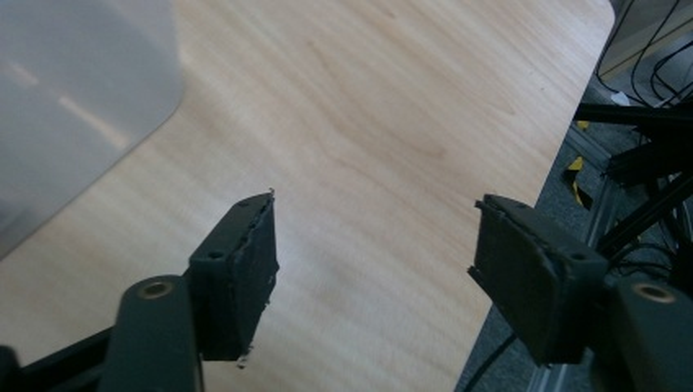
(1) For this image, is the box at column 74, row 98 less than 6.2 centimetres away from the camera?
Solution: No
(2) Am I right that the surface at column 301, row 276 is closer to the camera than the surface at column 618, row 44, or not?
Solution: Yes
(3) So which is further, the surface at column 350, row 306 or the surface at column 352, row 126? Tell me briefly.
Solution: The surface at column 352, row 126 sits farther back.
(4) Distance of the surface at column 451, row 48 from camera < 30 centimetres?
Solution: Yes
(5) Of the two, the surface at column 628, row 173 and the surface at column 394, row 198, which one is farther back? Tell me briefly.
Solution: The surface at column 628, row 173, by depth.
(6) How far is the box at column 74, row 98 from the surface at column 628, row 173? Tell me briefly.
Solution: Around 139.2 centimetres.
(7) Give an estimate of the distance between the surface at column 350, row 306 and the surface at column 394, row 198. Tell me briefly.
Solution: It's about 5.9 centimetres.
